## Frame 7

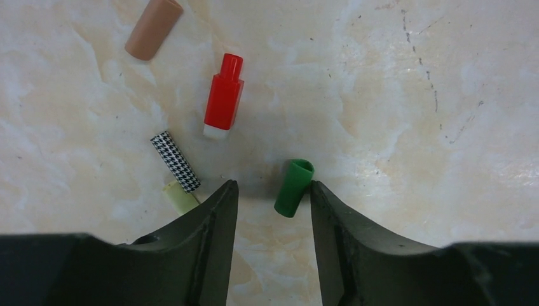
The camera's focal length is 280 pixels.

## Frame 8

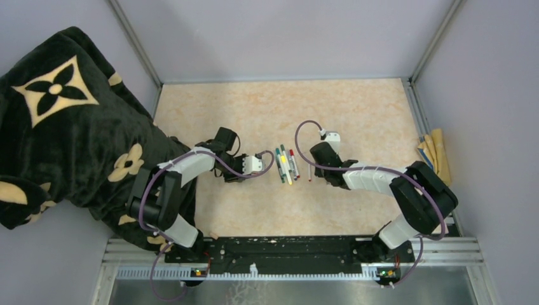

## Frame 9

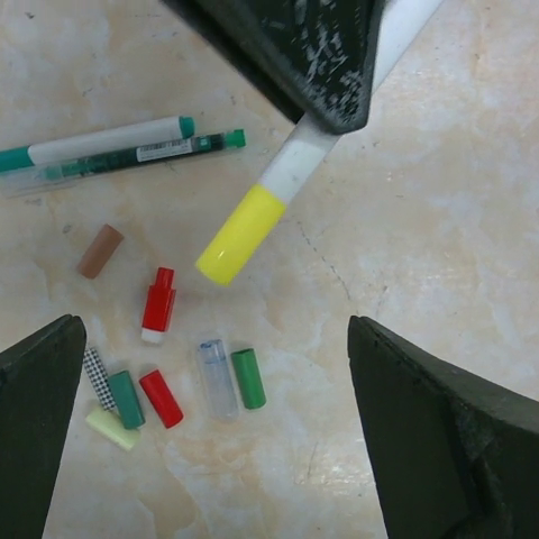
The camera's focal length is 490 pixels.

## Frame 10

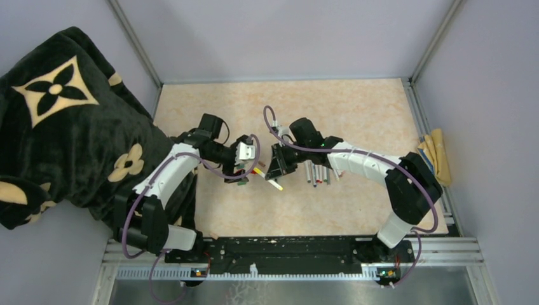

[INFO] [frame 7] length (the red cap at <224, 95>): 4 cm.
